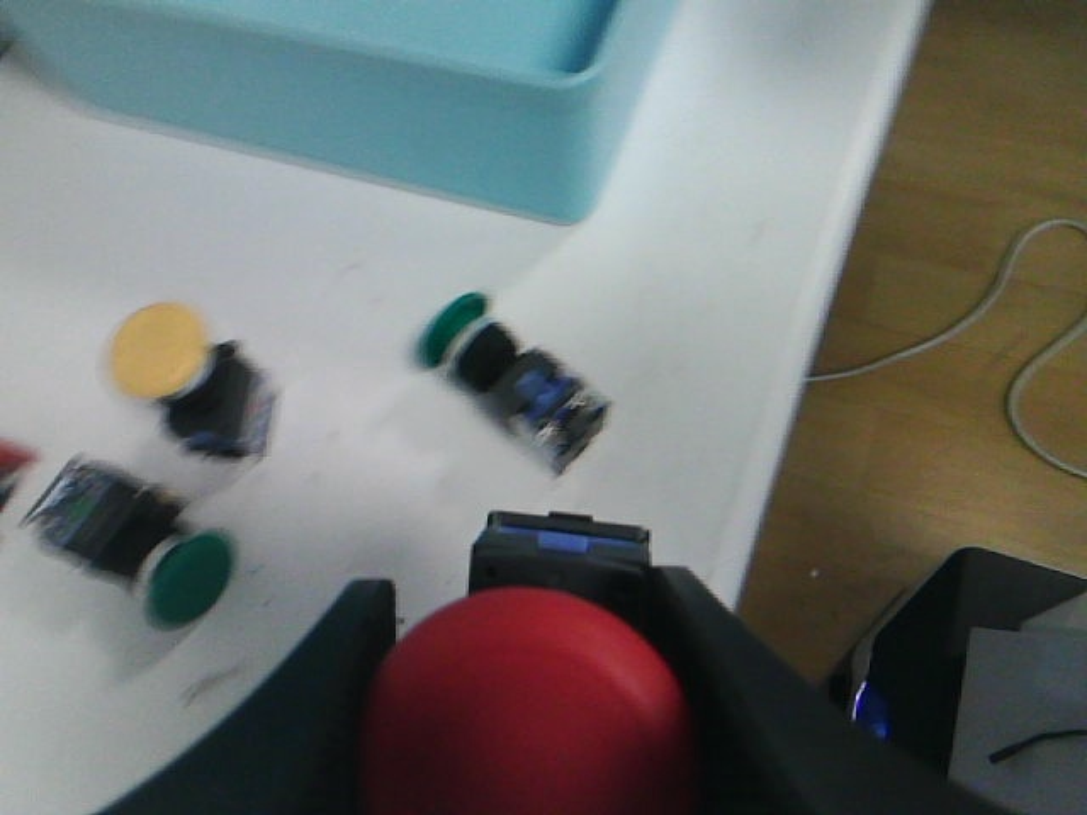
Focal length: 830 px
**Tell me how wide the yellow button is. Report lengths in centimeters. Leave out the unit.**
3.5

